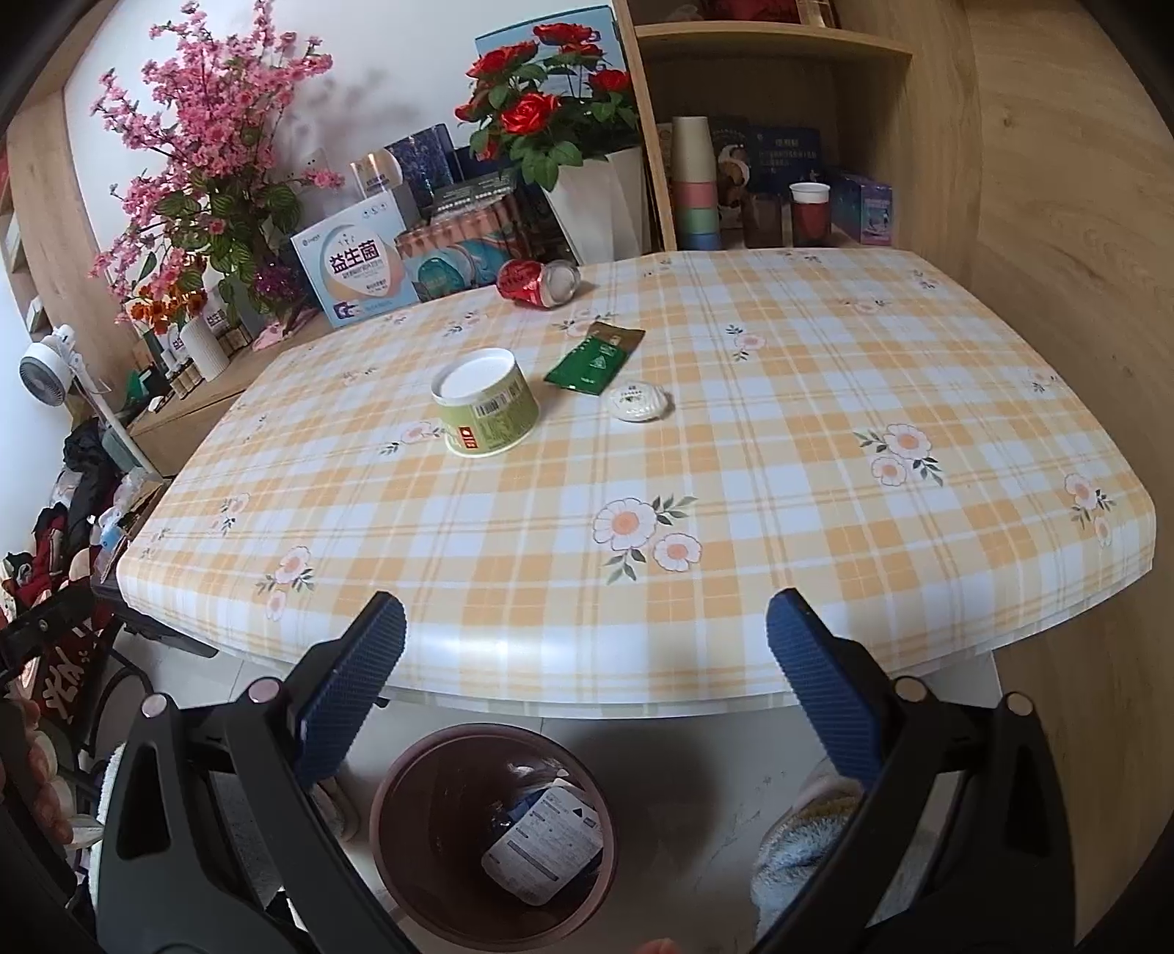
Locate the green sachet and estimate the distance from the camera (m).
[593, 356], 0.40 m
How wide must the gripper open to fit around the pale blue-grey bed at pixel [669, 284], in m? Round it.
No pale blue-grey bed in this image
